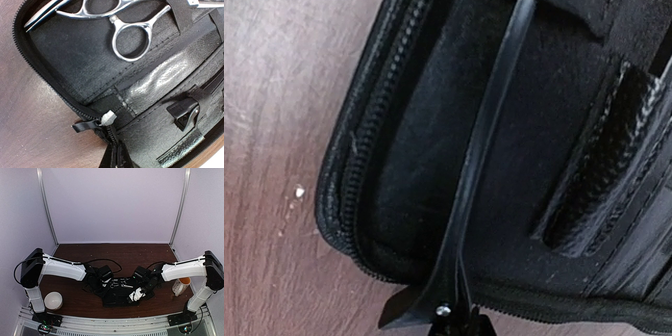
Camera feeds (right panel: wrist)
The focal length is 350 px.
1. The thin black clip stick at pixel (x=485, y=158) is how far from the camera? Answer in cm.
Along the camera's viewing axis, the thin black clip stick at pixel (x=485, y=158) is 9 cm out.
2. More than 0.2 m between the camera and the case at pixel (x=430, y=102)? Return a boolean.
False
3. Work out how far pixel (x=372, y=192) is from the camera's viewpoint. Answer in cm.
The distance between the lens and pixel (x=372, y=192) is 9 cm.
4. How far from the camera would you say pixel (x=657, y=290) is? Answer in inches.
The depth of pixel (x=657, y=290) is 5 in.
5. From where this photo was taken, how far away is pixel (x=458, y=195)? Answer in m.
From the viewpoint of this photo, pixel (x=458, y=195) is 0.09 m away.
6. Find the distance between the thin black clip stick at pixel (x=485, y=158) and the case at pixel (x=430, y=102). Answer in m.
The estimated distance from the case at pixel (x=430, y=102) to the thin black clip stick at pixel (x=485, y=158) is 0.02 m.
